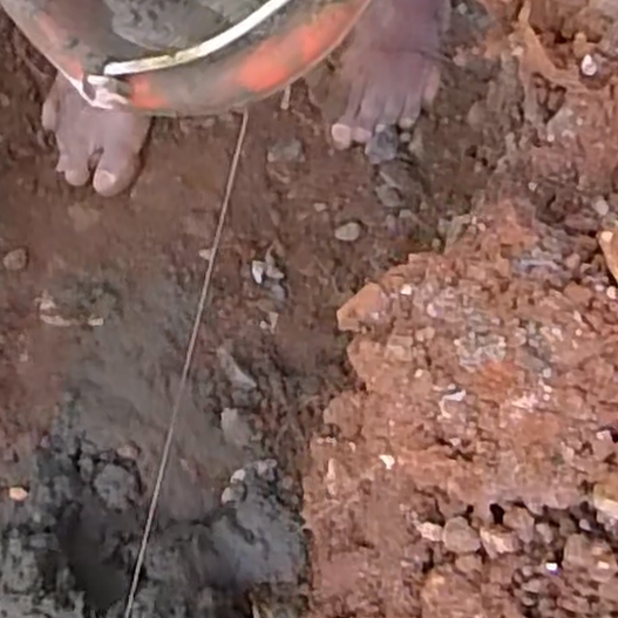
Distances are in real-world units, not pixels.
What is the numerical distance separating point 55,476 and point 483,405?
1.518ft

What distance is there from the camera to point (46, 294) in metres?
0.696

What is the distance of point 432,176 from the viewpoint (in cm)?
67.2

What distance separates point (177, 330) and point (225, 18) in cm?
26.1

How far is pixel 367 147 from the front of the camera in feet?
2.281

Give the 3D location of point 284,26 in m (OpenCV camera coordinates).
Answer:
(-0.011, -0.123, 0.395)

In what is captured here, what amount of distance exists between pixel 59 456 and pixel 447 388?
1.557 feet

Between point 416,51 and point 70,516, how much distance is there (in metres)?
0.433

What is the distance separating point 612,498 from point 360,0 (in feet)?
0.816

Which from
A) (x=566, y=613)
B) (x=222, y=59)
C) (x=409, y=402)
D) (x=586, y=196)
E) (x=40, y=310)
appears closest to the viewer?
(x=566, y=613)

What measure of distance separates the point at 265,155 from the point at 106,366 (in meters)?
0.210

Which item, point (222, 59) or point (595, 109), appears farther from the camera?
point (222, 59)

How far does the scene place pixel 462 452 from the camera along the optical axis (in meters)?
0.226

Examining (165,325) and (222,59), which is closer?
(222,59)

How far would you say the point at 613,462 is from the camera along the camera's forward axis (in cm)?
21.2

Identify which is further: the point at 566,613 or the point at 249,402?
the point at 249,402

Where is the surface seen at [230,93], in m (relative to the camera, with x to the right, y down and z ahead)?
(-0.037, -0.101, 0.424)

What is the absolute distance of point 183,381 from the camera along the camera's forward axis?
64.8 cm

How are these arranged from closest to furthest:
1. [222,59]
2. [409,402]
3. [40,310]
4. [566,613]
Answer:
1. [566,613]
2. [409,402]
3. [222,59]
4. [40,310]

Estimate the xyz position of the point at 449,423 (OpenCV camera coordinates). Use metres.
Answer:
(0.037, 0.030, 0.227)

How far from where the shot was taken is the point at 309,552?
1.878 feet

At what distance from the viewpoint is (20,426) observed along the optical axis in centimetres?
65.9

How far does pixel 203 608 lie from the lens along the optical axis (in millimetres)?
545
